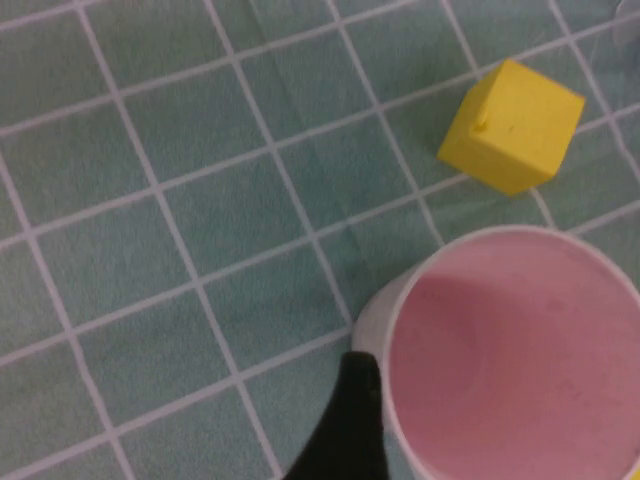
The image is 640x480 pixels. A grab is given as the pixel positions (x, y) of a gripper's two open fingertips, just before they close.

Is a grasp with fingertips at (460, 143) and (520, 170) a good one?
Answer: No

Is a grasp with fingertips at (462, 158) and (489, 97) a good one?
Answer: No

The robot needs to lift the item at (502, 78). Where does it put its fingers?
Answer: [[422, 121], [557, 192]]

